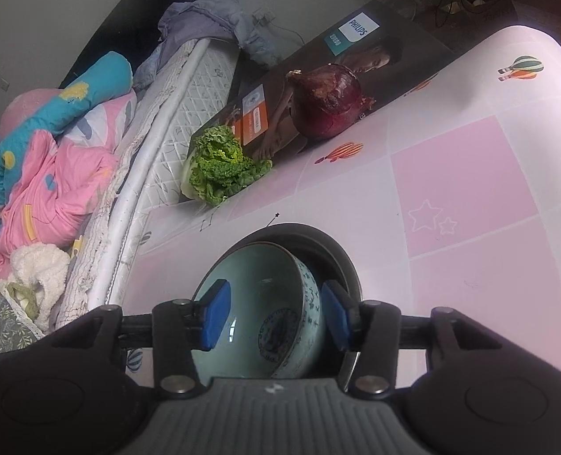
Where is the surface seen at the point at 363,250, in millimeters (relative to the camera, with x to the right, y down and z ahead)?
(64, 18, 250)

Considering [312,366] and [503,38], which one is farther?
[503,38]

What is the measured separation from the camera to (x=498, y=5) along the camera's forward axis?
726mm

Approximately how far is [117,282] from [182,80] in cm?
68.1

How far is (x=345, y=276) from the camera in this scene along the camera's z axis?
195 millimetres

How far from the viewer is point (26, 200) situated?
67.1 cm

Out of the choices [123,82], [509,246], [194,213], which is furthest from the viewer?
[123,82]

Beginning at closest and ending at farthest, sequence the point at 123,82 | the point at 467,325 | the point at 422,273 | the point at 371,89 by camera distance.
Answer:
the point at 467,325, the point at 422,273, the point at 371,89, the point at 123,82

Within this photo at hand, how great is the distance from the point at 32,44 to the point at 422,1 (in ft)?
7.26

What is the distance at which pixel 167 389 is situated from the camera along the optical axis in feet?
0.18

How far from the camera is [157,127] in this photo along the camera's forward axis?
82.5cm

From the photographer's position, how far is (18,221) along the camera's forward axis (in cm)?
66.2

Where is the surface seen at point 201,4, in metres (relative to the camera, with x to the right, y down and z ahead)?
(-0.337, -0.947, 1.147)

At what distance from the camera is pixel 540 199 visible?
0.17 m

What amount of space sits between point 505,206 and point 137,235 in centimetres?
69.9

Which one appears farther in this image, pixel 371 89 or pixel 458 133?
pixel 371 89

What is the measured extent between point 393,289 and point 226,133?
0.39 meters

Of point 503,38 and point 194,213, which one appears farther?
point 194,213

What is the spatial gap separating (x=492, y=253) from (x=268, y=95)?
539 millimetres

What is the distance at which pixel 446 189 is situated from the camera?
8.78 inches

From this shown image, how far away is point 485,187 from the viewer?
0.20 m

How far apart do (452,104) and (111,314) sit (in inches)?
11.80

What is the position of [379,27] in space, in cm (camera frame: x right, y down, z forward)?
(17.4, -34.6, 48.0)
